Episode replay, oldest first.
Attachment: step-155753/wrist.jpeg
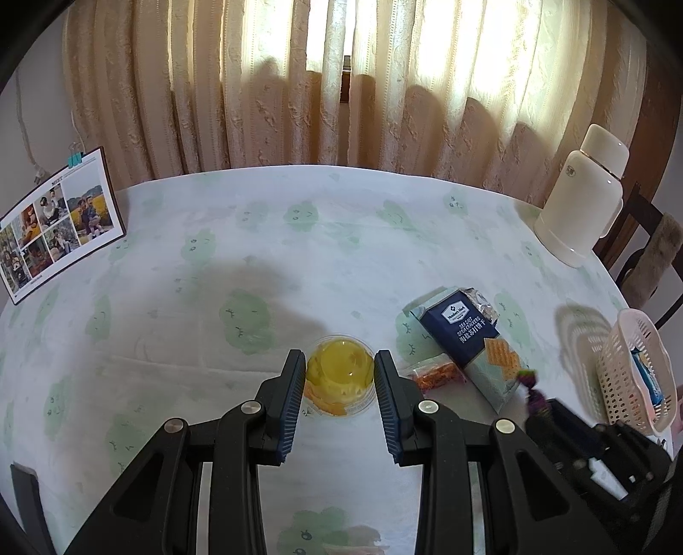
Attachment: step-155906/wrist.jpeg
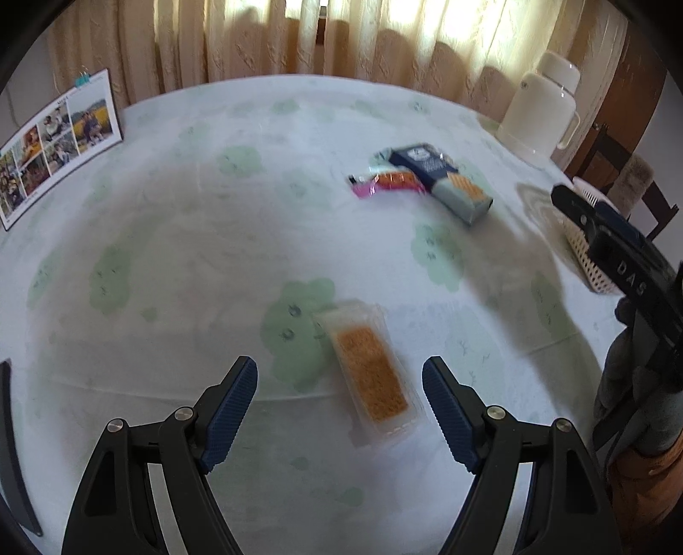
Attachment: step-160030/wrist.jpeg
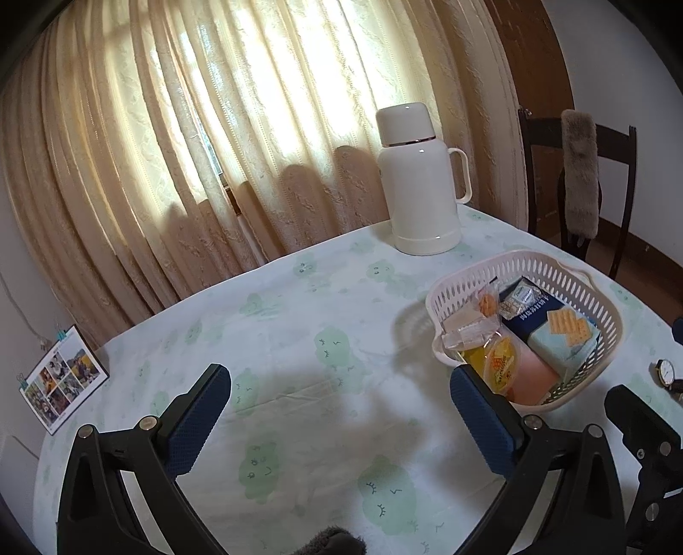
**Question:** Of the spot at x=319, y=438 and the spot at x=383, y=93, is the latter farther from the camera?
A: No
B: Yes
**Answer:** B

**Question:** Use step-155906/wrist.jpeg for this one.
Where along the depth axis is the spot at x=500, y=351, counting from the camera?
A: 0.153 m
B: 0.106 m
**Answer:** A

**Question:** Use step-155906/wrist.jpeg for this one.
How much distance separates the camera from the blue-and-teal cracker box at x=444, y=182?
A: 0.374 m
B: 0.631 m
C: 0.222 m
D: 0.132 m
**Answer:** C

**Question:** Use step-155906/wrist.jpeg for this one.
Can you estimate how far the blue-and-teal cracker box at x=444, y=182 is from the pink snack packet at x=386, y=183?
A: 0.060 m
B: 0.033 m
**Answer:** A

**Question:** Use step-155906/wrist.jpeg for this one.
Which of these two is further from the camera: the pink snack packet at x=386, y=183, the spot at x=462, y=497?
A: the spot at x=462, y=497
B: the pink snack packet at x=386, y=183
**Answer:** B

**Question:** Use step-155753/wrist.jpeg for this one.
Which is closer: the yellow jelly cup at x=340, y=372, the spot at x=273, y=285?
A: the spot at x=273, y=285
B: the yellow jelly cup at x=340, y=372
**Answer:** B

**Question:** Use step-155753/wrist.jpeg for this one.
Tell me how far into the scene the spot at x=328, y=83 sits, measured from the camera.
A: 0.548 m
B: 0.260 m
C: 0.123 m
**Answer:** A

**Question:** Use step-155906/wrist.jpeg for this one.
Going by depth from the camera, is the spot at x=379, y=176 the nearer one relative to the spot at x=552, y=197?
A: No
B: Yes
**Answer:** A

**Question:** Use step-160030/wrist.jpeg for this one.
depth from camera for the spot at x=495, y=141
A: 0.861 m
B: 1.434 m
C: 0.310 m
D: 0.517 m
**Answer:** A

